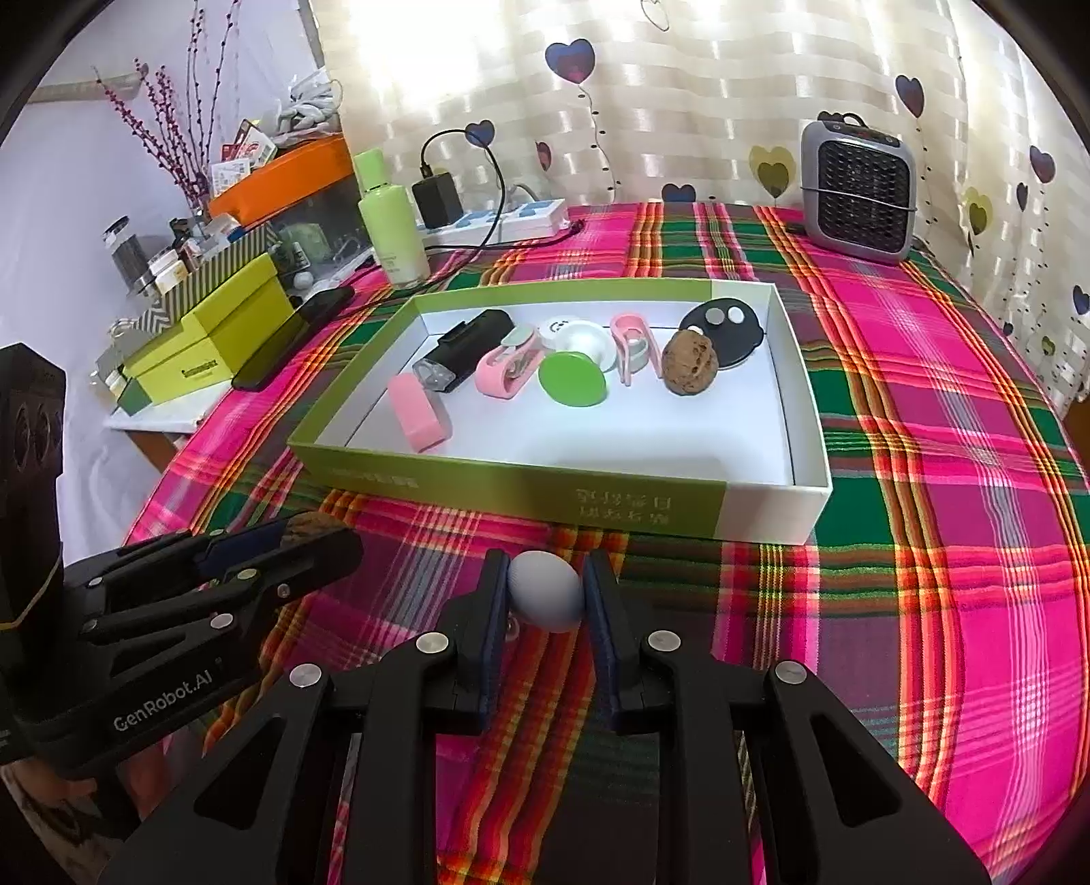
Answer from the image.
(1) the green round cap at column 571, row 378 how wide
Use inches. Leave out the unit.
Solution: 1.3
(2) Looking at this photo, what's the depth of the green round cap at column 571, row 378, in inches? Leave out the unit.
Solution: 7.7
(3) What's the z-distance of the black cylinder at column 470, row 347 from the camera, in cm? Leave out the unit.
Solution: 24.0
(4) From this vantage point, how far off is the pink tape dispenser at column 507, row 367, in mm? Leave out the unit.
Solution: 218
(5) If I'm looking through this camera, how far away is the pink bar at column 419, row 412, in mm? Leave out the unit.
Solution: 200
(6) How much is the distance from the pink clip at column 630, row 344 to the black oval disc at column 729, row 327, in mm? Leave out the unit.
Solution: 54
